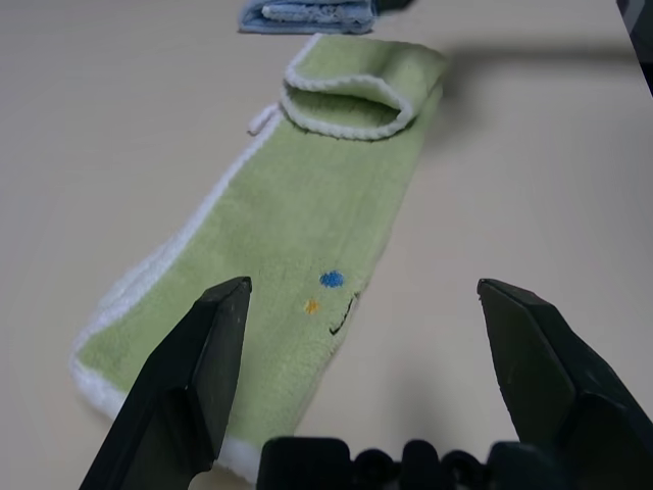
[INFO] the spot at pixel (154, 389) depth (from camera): 7 cm
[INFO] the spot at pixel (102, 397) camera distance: 18 cm
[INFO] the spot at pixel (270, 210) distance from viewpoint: 25 cm
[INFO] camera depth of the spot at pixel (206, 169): 31 cm
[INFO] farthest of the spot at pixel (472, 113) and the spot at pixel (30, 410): the spot at pixel (472, 113)
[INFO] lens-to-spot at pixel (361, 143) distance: 30 cm
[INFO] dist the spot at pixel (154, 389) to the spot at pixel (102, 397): 13 cm
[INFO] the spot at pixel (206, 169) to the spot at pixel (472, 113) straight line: 22 cm
